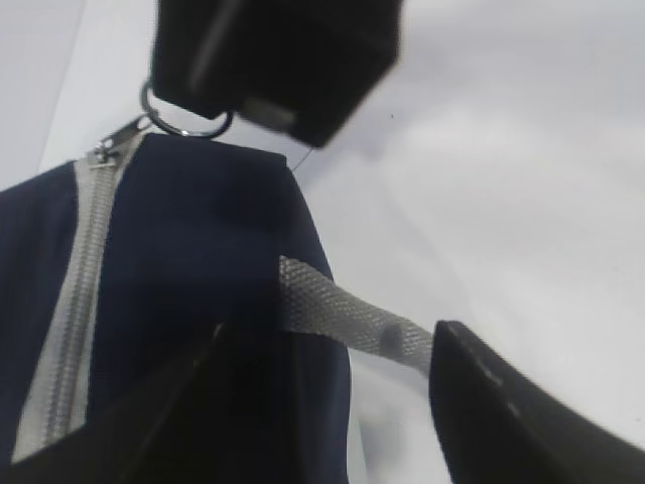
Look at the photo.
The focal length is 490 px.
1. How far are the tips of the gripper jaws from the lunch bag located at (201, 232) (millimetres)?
51
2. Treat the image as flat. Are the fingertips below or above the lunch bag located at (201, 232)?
below
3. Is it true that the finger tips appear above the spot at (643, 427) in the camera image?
yes
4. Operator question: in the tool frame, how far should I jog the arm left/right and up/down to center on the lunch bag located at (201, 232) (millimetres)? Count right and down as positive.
-36, -26
